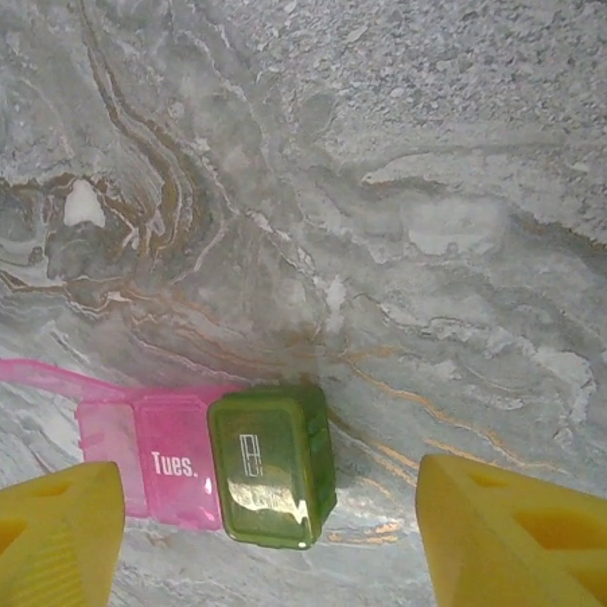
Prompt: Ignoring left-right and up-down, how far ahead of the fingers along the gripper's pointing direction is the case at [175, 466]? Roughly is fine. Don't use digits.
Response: Forty-nine millimetres

